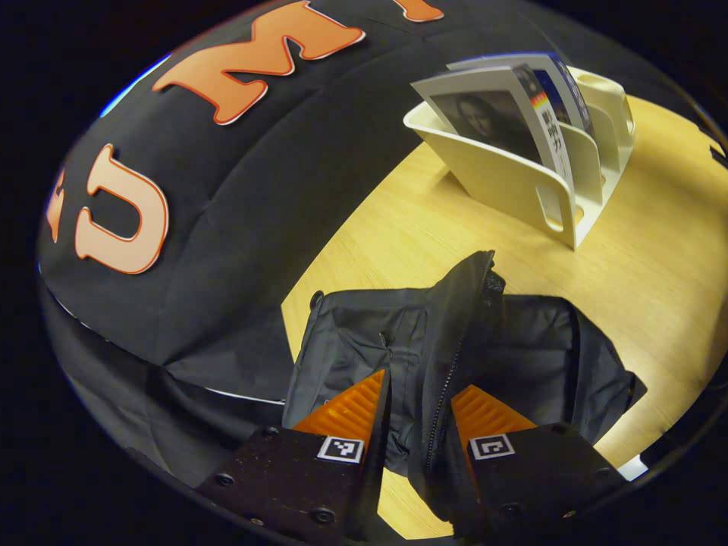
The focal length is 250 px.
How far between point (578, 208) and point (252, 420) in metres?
1.022

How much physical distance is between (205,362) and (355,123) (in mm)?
987

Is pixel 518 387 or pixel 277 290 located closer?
pixel 518 387

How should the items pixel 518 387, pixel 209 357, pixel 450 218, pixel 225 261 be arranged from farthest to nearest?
pixel 209 357 > pixel 225 261 > pixel 450 218 > pixel 518 387

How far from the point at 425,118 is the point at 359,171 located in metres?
0.299

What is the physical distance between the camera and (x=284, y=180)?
1.629 feet

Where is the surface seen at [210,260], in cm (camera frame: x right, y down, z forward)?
(-39.8, -3.8, 53.5)

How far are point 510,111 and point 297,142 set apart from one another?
0.434m

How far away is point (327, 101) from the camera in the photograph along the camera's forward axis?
1.293ft

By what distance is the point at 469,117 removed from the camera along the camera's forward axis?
0.691ft

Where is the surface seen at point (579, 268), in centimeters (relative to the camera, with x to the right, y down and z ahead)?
(25.7, -0.8, 20.7)

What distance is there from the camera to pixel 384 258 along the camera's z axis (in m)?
0.470

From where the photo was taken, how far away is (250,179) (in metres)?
0.454

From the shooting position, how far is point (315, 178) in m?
0.531

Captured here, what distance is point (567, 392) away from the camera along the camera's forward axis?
0.461 ft

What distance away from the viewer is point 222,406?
61.3 cm

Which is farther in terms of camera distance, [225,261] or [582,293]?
[225,261]

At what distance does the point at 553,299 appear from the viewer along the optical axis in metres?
0.204

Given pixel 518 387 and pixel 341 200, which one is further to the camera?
pixel 341 200

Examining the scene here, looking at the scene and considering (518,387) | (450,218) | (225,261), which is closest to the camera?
(518,387)

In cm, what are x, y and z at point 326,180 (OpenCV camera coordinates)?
(-9.7, -25.2, 54.7)

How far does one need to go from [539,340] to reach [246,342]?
34.47 inches

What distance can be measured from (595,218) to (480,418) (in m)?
0.317
